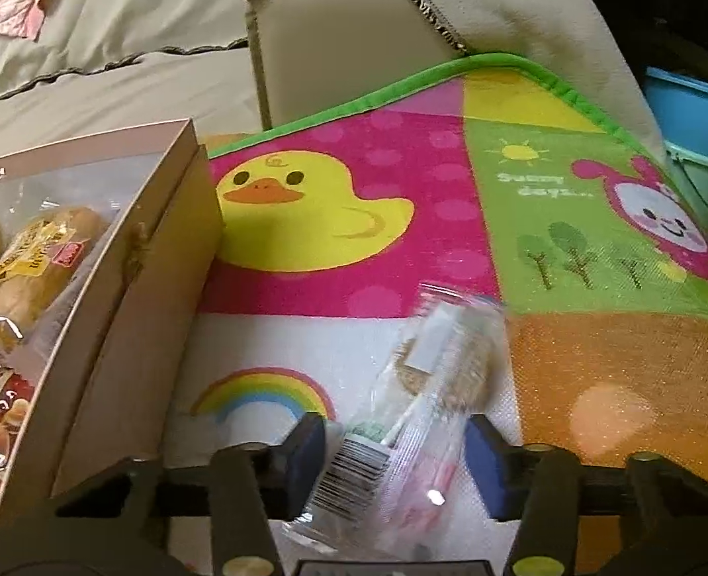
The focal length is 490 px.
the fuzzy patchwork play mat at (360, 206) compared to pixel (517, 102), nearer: fuzzy patchwork play mat at (360, 206)
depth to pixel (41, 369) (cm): 14.2
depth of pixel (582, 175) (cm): 28.1
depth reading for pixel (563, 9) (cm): 27.5
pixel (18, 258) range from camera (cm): 17.3
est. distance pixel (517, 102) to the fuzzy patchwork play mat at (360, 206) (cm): 15.8
